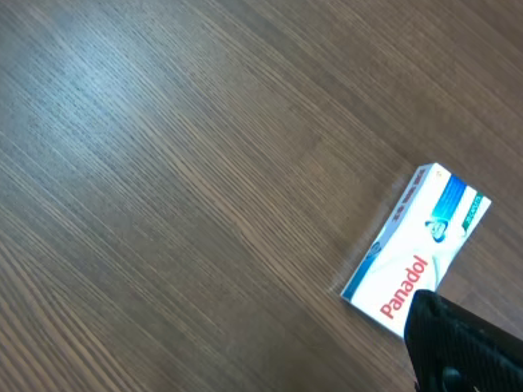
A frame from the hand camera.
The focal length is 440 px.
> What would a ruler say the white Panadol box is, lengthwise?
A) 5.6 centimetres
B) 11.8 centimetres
B
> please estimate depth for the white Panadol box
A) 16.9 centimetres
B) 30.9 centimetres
B
